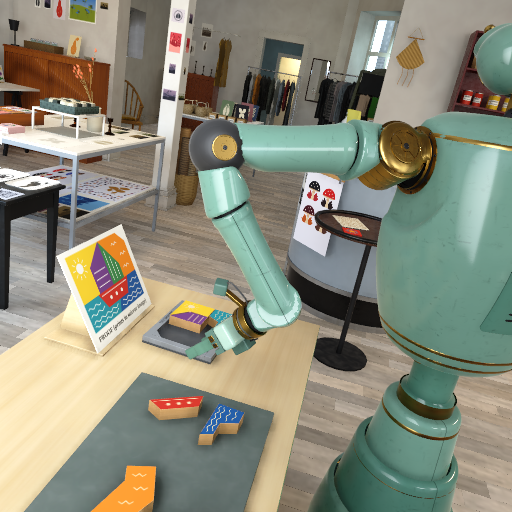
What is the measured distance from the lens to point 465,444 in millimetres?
2246

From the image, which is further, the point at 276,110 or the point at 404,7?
the point at 276,110

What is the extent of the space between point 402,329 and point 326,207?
212.1cm

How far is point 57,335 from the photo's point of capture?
103.3 cm

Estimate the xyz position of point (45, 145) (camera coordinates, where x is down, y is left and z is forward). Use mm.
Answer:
(-646, 1231, 2783)

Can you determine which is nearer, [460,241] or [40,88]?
[460,241]

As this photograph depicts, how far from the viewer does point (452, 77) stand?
5.234 metres

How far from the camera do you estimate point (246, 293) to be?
3360 millimetres

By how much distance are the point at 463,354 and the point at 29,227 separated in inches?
143.54

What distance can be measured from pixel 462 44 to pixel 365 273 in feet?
11.623

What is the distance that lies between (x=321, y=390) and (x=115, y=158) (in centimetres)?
518.2

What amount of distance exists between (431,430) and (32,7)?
273.91 inches

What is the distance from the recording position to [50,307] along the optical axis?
2712 mm

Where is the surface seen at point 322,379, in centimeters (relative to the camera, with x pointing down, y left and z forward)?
(65.8, -35.4, 253.4)

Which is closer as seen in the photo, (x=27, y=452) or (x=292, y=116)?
(x=27, y=452)

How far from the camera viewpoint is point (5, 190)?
2.509m

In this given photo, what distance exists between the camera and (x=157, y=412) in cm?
84.5

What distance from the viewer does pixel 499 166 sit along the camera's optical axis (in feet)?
2.447

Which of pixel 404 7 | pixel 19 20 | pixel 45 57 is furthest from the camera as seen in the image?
pixel 19 20

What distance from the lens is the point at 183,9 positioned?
4234 millimetres

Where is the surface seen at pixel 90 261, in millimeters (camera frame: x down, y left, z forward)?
(12, 362, 1041)

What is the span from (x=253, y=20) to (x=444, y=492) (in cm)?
1085.0

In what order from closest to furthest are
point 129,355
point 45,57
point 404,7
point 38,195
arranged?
1. point 129,355
2. point 38,195
3. point 404,7
4. point 45,57
